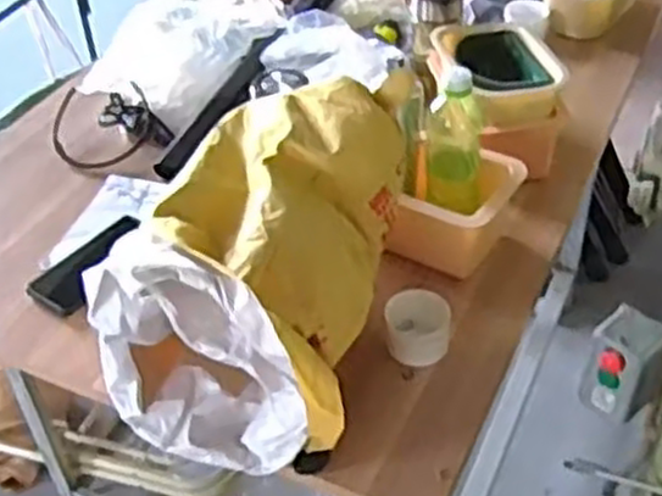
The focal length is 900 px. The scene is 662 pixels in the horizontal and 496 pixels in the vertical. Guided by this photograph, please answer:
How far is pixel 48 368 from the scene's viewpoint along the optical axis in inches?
38.00

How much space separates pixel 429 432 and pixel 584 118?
59.3 cm

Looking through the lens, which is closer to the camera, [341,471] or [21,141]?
[341,471]

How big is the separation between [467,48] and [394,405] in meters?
0.52

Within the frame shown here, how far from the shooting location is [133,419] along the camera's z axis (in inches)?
32.65

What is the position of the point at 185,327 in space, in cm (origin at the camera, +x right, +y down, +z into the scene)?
(-12.2, 6.7, 75.4)

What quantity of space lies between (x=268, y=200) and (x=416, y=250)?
0.25m

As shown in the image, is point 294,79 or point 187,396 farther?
point 294,79

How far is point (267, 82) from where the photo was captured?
1.08 metres

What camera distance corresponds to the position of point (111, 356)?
810 millimetres

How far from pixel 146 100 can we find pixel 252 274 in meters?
0.59

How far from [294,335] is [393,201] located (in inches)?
8.52

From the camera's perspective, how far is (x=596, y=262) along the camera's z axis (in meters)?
2.08

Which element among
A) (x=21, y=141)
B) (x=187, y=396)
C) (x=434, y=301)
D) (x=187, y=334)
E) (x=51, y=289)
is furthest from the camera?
(x=21, y=141)

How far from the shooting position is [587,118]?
4.175 feet

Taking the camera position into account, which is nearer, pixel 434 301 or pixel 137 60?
pixel 434 301

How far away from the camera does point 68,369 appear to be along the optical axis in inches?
37.71

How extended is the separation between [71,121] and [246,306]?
68.1cm

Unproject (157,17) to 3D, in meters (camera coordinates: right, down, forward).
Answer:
(-0.261, -0.348, 1.345)

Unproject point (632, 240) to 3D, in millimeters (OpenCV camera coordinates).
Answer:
(702, -17, 2136)

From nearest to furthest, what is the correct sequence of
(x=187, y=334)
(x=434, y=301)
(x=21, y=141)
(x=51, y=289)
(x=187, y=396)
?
1. (x=187, y=334)
2. (x=187, y=396)
3. (x=434, y=301)
4. (x=51, y=289)
5. (x=21, y=141)

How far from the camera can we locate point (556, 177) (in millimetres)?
1141

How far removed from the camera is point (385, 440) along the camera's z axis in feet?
2.85
